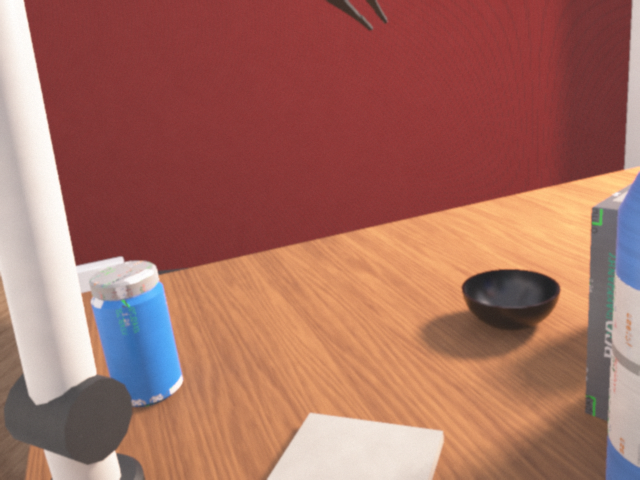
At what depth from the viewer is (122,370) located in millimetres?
539

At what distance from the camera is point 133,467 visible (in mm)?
423

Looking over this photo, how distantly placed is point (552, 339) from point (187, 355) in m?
0.358

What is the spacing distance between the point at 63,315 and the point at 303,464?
0.648ft

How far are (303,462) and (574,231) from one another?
1.837 ft

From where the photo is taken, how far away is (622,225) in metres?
0.339

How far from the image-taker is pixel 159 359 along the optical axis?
54.5 cm

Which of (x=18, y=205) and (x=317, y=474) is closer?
(x=18, y=205)

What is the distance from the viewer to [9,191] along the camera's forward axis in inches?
13.28

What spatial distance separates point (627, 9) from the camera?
2.935m

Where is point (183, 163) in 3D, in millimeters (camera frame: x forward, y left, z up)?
(3257, 711, 399)

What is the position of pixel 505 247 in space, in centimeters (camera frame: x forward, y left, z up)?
(81.8, -24.3, -1.0)

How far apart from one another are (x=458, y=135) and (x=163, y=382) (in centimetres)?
281.5

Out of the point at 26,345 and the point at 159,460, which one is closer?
the point at 26,345

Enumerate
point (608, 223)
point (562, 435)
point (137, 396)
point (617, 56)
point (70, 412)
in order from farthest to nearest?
point (617, 56) → point (137, 396) → point (562, 435) → point (608, 223) → point (70, 412)

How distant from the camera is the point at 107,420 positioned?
1.269ft

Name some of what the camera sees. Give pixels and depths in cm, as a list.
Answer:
- bowl [511, 295]: 65.5 cm

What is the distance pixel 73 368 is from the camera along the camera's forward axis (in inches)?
14.67
